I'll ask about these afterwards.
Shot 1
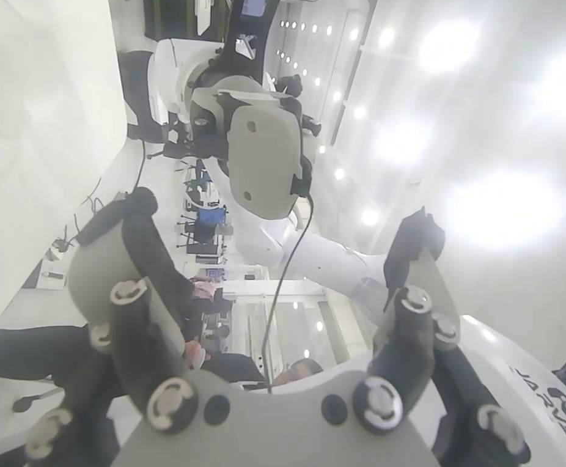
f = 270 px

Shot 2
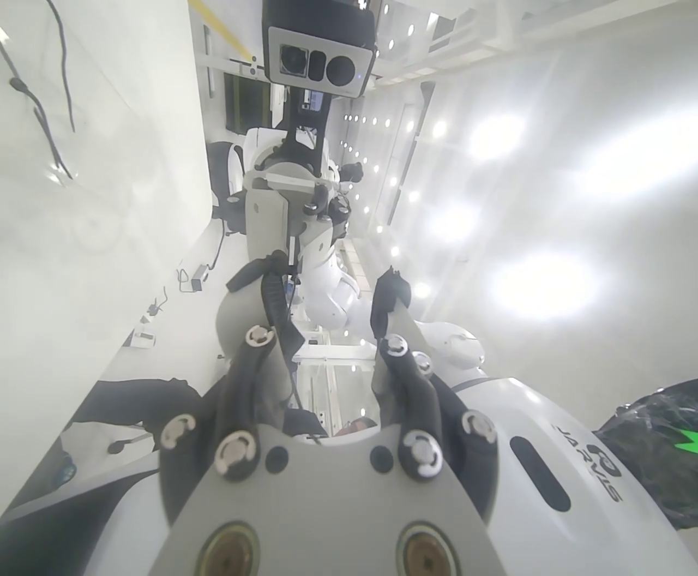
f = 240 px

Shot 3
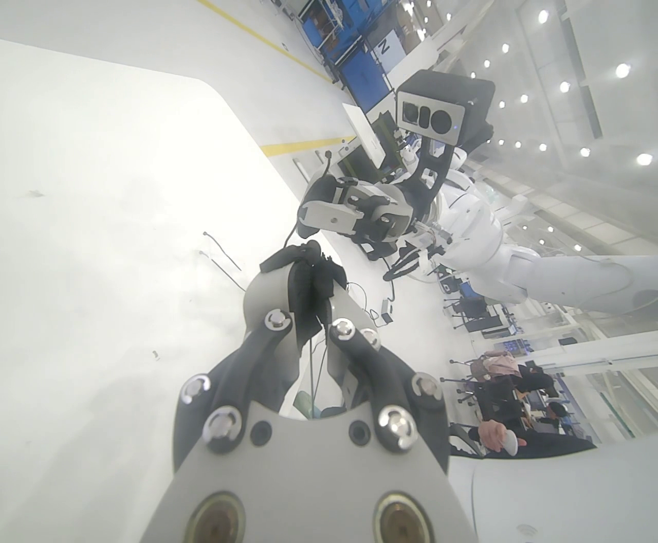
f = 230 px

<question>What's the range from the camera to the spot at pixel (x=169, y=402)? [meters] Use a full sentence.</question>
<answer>The spot at pixel (x=169, y=402) has a depth from the camera of 0.26 m.</answer>
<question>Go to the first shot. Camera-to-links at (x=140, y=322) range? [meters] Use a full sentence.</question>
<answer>The camera depth at the links at (x=140, y=322) is 0.08 m.</answer>
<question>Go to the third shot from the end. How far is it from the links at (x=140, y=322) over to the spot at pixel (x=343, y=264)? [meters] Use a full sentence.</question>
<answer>The spot at pixel (x=343, y=264) lies at a distance from the links at (x=140, y=322) of about 0.48 m.</answer>
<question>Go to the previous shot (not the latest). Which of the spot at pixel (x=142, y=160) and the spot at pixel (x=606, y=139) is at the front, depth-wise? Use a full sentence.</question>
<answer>Between the spot at pixel (x=142, y=160) and the spot at pixel (x=606, y=139), the one closer to the camera is the spot at pixel (x=142, y=160).</answer>
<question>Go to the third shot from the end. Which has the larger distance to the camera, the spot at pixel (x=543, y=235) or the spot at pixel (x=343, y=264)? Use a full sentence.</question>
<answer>Comparing the spot at pixel (x=343, y=264) and the spot at pixel (x=543, y=235), the more distant object is the spot at pixel (x=543, y=235).</answer>
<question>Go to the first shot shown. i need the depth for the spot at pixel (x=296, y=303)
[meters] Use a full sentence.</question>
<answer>Measured from the camera, the spot at pixel (x=296, y=303) is 6.11 m away.</answer>
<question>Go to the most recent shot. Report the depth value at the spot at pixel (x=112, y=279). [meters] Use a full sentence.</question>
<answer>The distance between the lens and the spot at pixel (x=112, y=279) is 0.26 m.</answer>
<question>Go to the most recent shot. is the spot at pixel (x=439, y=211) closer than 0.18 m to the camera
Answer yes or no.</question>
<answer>no</answer>
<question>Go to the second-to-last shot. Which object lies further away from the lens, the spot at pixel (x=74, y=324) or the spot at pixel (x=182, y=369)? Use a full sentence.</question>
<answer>Comparing how far the spot at pixel (x=74, y=324) and the spot at pixel (x=182, y=369) are from the camera, the farther is the spot at pixel (x=182, y=369).</answer>
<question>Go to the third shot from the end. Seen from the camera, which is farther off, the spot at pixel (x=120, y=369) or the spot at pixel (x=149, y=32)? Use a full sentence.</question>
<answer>Of the spot at pixel (x=120, y=369) and the spot at pixel (x=149, y=32), the camera is farther from the spot at pixel (x=149, y=32).</answer>
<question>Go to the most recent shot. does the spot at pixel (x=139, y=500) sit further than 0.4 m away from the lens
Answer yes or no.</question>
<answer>no</answer>
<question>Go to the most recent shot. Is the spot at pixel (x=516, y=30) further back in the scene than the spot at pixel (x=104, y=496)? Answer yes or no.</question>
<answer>yes</answer>
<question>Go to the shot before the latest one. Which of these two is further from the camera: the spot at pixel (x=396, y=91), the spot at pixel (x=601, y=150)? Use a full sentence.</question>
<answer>Depth comparison of the spot at pixel (x=396, y=91) and the spot at pixel (x=601, y=150): the farther is the spot at pixel (x=396, y=91).</answer>
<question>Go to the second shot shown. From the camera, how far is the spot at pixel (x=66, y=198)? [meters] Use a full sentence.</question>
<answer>In camera coordinates, the spot at pixel (x=66, y=198) has a depth of 0.20 m.</answer>
